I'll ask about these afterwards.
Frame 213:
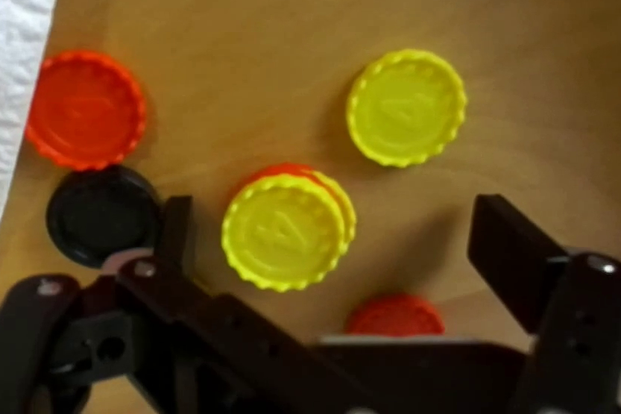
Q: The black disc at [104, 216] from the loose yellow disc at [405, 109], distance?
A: 87 mm
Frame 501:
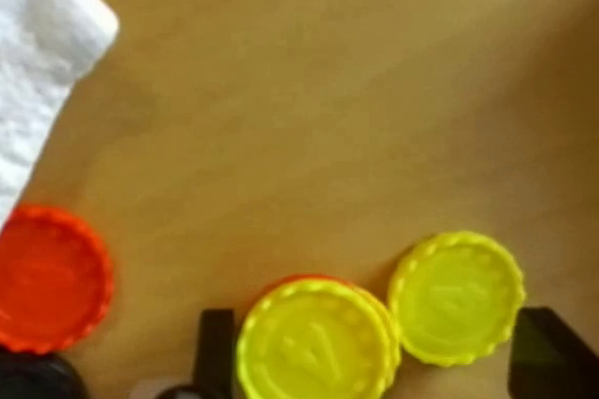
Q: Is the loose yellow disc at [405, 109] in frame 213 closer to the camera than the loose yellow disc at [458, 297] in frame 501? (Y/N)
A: Y
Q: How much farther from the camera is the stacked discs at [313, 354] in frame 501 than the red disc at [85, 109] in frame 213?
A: 26 mm
